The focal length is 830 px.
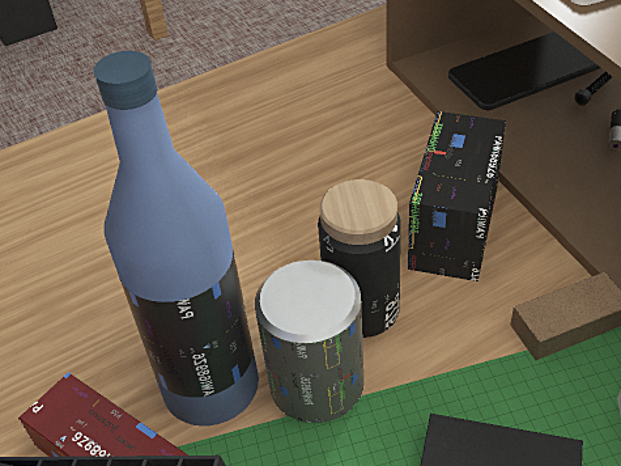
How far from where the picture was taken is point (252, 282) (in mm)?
734

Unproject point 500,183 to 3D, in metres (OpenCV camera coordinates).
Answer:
(0.186, -0.048, 0.798)

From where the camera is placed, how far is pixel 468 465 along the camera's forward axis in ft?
1.852

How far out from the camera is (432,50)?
0.938 metres

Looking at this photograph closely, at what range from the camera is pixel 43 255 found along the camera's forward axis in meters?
0.773

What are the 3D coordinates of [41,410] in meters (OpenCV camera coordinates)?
(-0.193, 0.127, 0.608)

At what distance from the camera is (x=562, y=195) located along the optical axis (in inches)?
30.02

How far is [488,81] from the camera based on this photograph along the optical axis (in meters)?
0.878

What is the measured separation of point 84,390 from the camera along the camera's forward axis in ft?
2.024

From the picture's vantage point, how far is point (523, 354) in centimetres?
65.7

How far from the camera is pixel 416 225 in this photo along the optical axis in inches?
27.05

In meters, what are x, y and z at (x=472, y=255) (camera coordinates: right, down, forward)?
(0.137, 0.019, 0.693)

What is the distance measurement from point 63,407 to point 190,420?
92 millimetres
